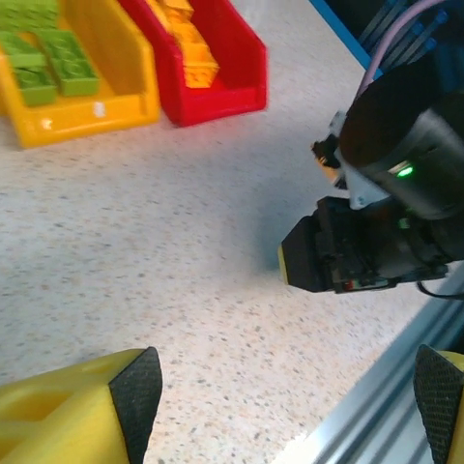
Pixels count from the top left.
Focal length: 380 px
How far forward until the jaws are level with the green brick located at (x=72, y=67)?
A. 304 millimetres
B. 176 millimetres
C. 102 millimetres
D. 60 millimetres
A.
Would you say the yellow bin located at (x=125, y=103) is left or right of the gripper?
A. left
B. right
A.
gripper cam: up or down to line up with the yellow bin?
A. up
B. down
A.
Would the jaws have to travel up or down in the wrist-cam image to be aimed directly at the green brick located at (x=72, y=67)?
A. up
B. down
A.
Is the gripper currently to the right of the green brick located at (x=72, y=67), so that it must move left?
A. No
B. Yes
B.
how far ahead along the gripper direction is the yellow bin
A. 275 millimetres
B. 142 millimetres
A.
